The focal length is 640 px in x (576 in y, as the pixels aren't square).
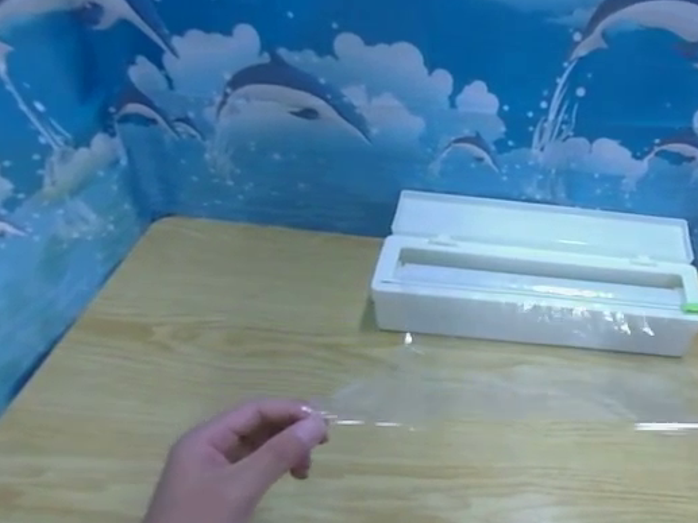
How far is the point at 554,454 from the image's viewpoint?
0.56 metres

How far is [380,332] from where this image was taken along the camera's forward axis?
0.71 metres

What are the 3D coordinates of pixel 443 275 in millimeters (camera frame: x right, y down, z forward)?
(97, 16, 666)

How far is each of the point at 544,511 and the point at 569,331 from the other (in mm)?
206

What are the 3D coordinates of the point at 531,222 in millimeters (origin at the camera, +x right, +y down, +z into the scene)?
(201, -49, 698)

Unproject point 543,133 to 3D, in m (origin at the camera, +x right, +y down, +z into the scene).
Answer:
(0.200, -0.152, 0.653)

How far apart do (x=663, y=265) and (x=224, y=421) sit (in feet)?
1.58

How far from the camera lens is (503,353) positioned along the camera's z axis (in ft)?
2.21

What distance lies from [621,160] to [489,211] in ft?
0.52

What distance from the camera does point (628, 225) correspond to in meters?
0.69

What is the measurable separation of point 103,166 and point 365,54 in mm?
309

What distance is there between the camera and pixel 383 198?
0.78m

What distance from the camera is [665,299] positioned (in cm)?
61.2

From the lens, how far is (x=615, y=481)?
54.0cm

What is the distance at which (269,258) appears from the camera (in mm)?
784

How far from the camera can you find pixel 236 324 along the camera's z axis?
28.65 inches

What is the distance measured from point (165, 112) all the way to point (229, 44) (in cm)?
13.0

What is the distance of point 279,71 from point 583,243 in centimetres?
36.8
